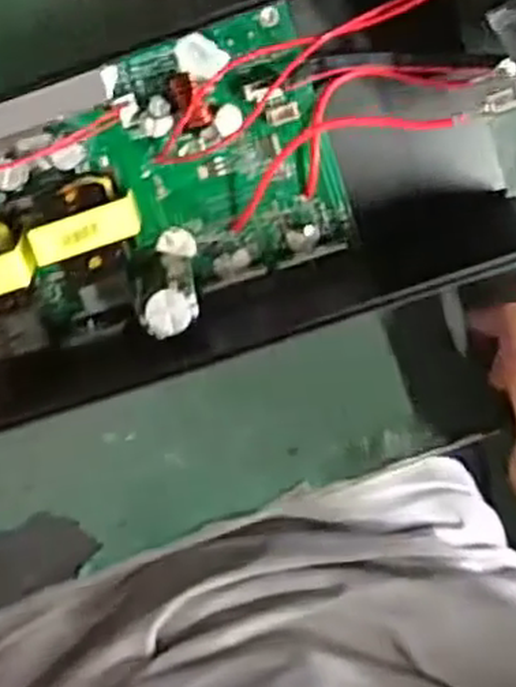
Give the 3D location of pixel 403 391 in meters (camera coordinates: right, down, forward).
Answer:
(0.053, 0.016, 0.326)

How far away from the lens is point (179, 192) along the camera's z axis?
10.96 inches

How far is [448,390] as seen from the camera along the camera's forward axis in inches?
12.81

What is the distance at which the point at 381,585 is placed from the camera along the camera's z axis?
1.500 feet

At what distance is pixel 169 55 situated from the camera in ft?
0.856

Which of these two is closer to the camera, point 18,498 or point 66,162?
point 66,162

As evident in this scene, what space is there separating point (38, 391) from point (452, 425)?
15.4 centimetres

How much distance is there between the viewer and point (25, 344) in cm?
27.0

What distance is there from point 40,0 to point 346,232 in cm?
13.6

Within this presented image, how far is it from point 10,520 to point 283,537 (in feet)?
0.557

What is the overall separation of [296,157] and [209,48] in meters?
0.048

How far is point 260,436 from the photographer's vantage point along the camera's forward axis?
32.8cm

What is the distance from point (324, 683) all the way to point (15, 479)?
0.177 m

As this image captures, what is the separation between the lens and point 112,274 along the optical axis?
0.891 feet

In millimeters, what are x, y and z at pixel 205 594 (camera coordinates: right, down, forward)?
(-29, 122, 439)

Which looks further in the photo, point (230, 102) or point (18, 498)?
point (18, 498)

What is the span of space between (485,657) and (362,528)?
3.08 inches

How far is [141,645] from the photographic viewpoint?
43.1 cm

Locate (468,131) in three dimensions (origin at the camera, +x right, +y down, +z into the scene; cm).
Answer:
(7.4, -7.5, 29.0)

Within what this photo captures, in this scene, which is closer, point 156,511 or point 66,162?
point 66,162

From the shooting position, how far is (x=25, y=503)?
1.061 feet
